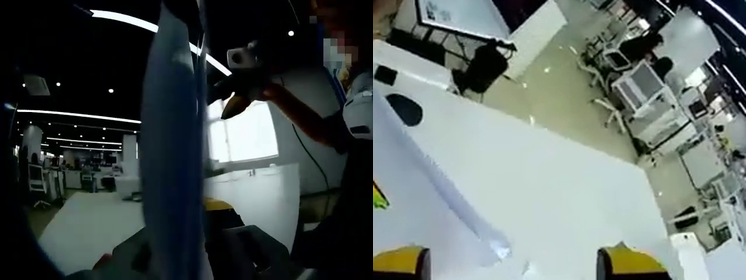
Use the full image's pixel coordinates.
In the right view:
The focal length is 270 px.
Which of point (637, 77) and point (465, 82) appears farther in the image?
point (637, 77)

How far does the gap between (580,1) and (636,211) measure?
16.708 ft

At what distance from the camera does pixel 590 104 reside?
342.9 cm

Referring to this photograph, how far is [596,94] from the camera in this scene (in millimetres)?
3797

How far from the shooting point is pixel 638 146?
3.701m

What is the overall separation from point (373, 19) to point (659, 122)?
137.10 inches

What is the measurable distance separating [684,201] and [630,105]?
7.071 feet

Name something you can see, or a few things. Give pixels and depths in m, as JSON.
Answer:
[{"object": "white counter", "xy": [550, 184], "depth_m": 0.689}]

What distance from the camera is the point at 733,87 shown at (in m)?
4.685

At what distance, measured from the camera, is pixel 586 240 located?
0.659 meters

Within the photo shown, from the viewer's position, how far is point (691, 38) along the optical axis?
15.959ft

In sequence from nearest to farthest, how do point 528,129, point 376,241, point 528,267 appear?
1. point 376,241
2. point 528,267
3. point 528,129

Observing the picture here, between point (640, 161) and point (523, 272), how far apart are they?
3081mm

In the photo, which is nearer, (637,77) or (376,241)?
(376,241)

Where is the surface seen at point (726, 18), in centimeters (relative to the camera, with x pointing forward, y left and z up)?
(378.6, -315.0, 209.9)

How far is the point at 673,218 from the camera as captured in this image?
3.214m

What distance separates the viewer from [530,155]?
0.699 m

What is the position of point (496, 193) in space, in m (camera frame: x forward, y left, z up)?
(0.544, 0.131, -0.113)
